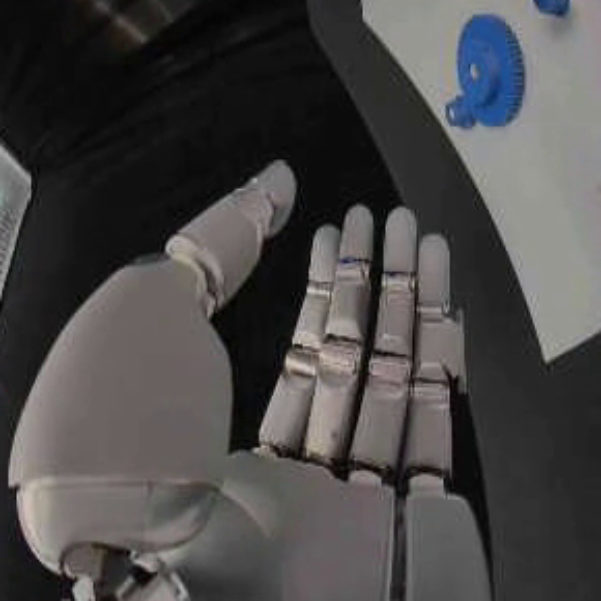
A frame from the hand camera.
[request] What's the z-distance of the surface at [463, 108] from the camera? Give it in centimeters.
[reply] 16.9 centimeters.
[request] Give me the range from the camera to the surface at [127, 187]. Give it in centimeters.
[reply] 115.0 centimeters.
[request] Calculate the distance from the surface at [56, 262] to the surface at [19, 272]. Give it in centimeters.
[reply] 38.0 centimeters.
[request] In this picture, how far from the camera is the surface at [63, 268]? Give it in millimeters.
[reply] 1055 millimeters.
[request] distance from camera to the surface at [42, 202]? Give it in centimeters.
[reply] 121.8 centimeters.
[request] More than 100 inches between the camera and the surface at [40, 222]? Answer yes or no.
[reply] No.
